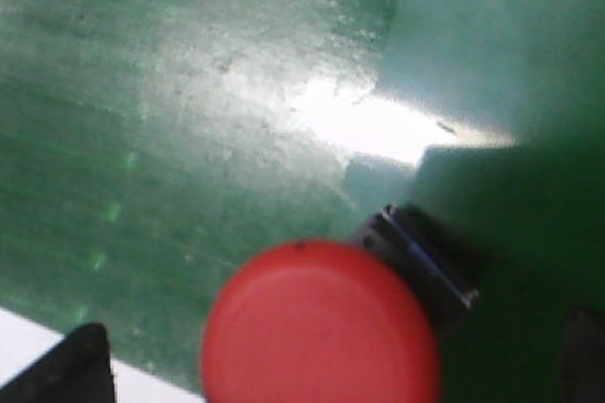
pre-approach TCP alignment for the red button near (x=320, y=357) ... left 0.004 m and up 0.010 m
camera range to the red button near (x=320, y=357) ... 0.102 m
